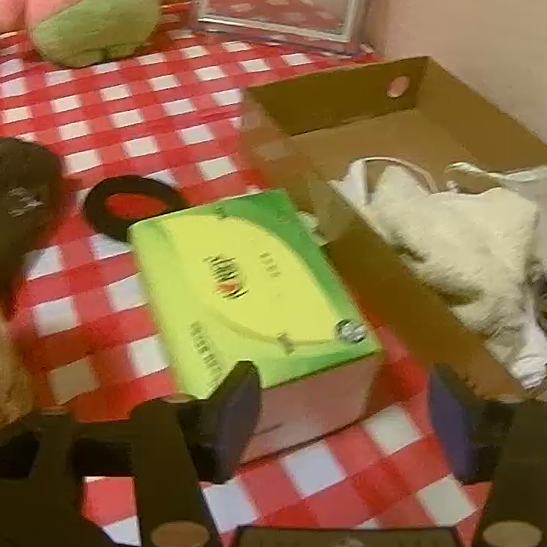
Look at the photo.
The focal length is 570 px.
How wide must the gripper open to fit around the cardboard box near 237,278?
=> 9.5 cm
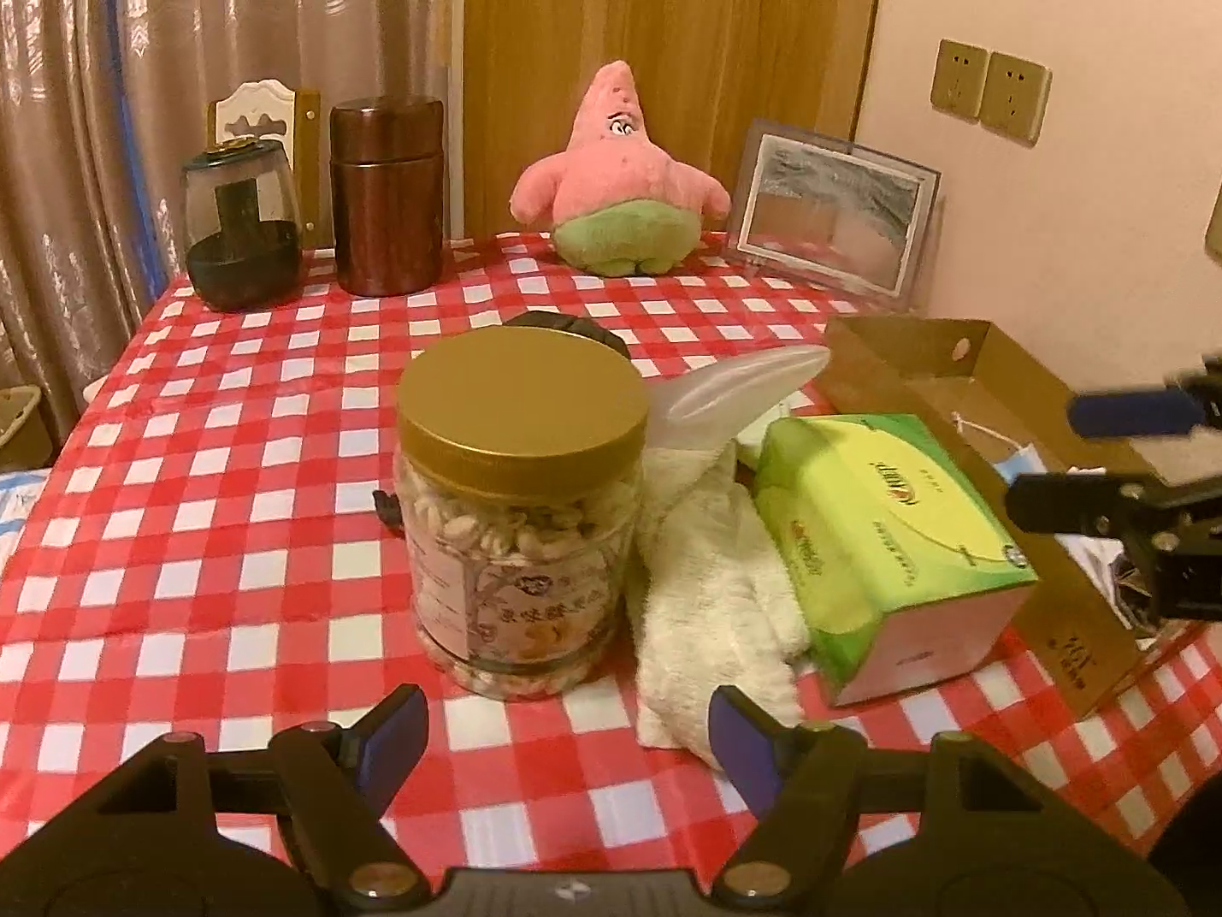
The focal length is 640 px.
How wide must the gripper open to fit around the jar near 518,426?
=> 8.8 cm
